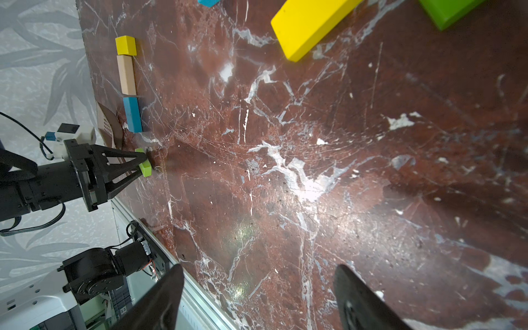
remaining gripper advance to the yellow block at pixel 125,45: 0.285m.
the blue block at pixel 132,114 lateral offset from jaws: 0.235m to the left.
fingertips to the tan block at pixel 126,75: 0.379m.
the yellow block at pixel 125,45 L-R distance from jaws: 0.218m to the left.
the blue block at pixel 132,114 depth along approach from fingertips: 0.281m.
